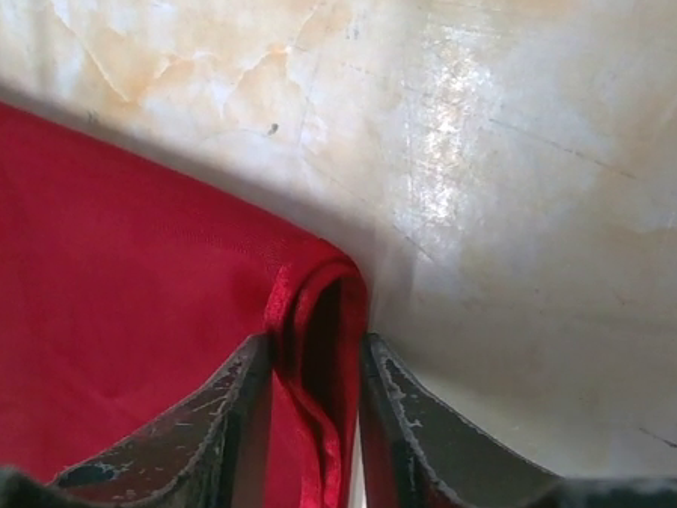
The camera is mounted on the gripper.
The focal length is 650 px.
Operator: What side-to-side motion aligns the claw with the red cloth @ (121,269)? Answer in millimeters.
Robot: Left: 65 mm
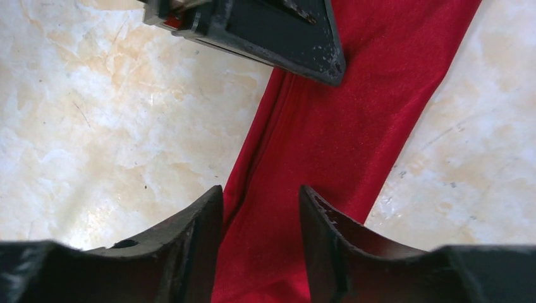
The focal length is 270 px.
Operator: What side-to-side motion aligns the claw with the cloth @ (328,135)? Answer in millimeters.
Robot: Right: 39 mm
